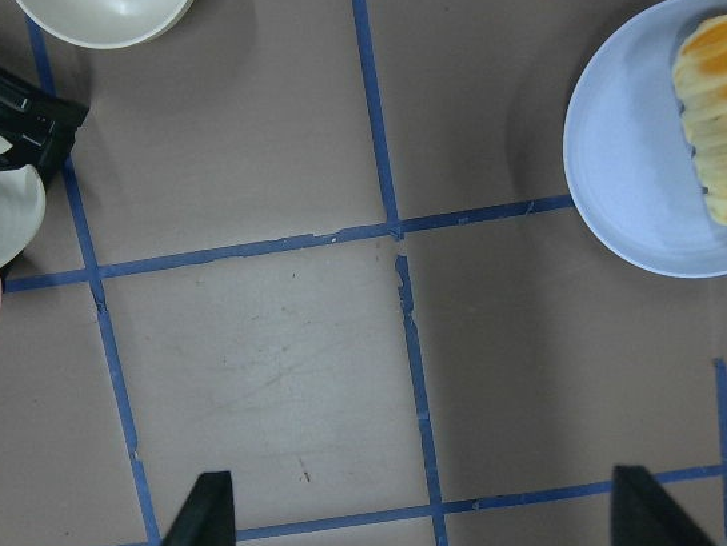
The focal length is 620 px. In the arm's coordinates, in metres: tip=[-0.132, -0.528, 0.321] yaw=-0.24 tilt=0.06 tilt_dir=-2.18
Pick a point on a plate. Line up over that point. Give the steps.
Plate: at (636, 191)
Where the gripper would land: (394, 266)
Gap right in the image: about 0.185 m
Gap up in the image: about 0.057 m
Image right, in the arm's axes = (cos(yaw), sin(yaw)) = (cos(-0.24), sin(-0.24)) = (0.971, -0.238)
Image up, in the arm's axes = (-sin(yaw), cos(yaw)) = (0.238, 0.971)
Move = gap right * image right + gap up * image up = 0.185 * (0.971, -0.238) + 0.057 * (0.238, 0.971) = (0.193, 0.011) m
Target = tip + move = (-0.132, -0.528) + (0.193, 0.011) = (0.061, -0.517) m
Length of the move = sqrt(0.193^2 + 0.011^2) = 0.193 m
Lined up before moving (within 0.02 m)? 0.193 >= 0.02, so no
